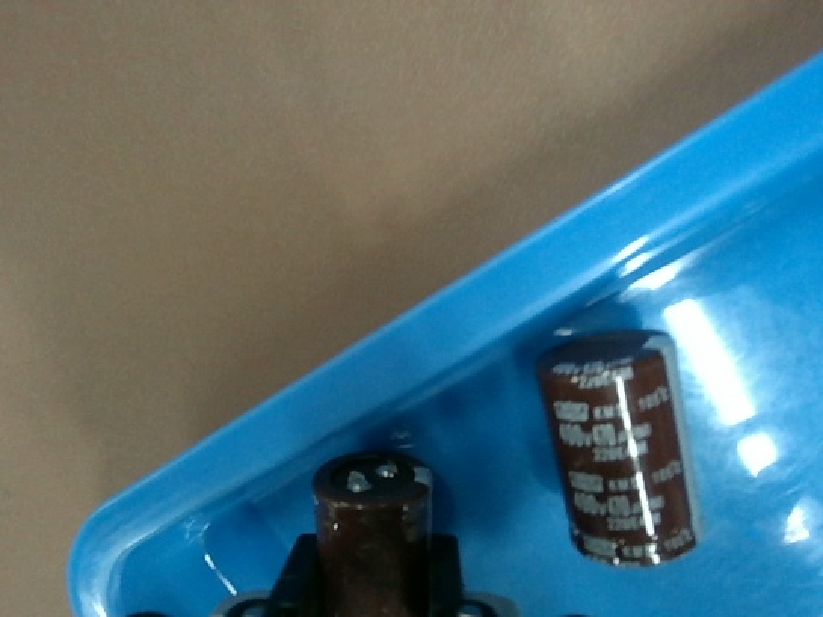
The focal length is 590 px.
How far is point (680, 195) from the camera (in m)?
0.101
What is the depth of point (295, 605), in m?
0.124
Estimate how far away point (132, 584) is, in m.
0.150
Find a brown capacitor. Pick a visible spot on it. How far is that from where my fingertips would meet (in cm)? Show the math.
Where the fingertips would meet: at (375, 589), depth ≈ 16.4 cm
Brown capacitor: at (610, 391), depth ≈ 11.8 cm
Forward = object depth − fingertip depth = 11.8 − 16.4 = -4.6 cm
Right of the fingertips ≈ 5.0 cm
Down from the fingertips ≈ -5.8 cm
Distance = √(forward² + right² + down²) = √((-4.6)² + 5.0² + (-5.8)²) = 8.9 cm
